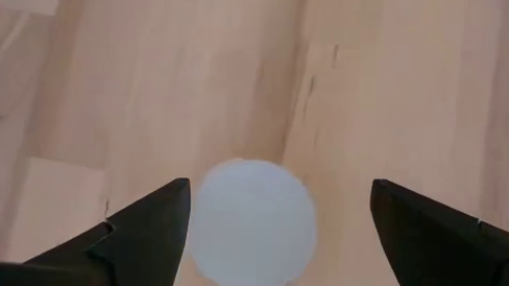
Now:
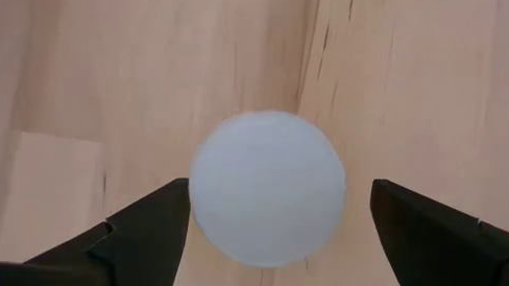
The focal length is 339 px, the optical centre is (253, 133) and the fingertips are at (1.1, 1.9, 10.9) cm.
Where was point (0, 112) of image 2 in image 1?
[13, 138]
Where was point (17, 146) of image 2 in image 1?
[27, 170]
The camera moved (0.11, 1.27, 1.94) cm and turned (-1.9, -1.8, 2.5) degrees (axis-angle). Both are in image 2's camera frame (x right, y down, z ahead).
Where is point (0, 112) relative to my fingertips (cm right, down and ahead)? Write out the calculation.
Match in image 1: (13, 138)
Lens distortion: small
With the camera's turn undone = (13, 138) rotated by (1.9, 1.8, -2.5) degrees = (29, 137)
Disparity in x = 29 - 0 = 29 px
Pixels from centre = 29 - 253 = -224 px
Depth = (focal length · move right - pixels from centre · move ahead) / disparity = (339 · 0.11 - (-224) · 1.94) / 29 = (37.29 - (-434.56)) / 29 = 471.85 / 29 = 16.3 cm
Right of the camera = (x - centre x) · depth / focal length = (0 - 253) · 16.3 / 339 = -12.2 cm
Down from the camera = (y - centre y) · depth / focal length = (112 - 133) · 16.3 / 339 = -1.0 cm
From the fingertips = (right, down, depth) - fingertips = (-12.2, -1.0, 16.3) - (1.1, 1.9, 10.9) = (-13.3, -2.9, 5.4) cm
If I closed now, would that point be between the fingertips? no
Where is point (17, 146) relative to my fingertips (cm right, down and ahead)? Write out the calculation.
Match in image 1: (27, 170)
Lens distortion: small
With the camera's turn undone = (27, 170) rotated by (1.9, 1.8, -2.5) degrees = (44, 167)
Disparity in x = 44 - 17 = 27 px
Pixels from centre = 44 - 253 = -209 px
Depth = (focal length · move right - pixels from centre · move ahead) / disparity = (339 · 0.11 - (-209) · 1.94) / 27 = (37.29 - (-405.46)) / 27 = 442.75 / 27 = 16.4 cm
Right of the camera ≈ -11.6 cm
Down from the camera ≈ 0.7 cm
From the fingertips = (right, down, depth) - fingertips = (-11.6, 0.7, 16.4) - (1.1, 1.9, 10.9) = (-12.7, -1.2, 5.5) cm
If I closed now, would that point be between the fingertips? no
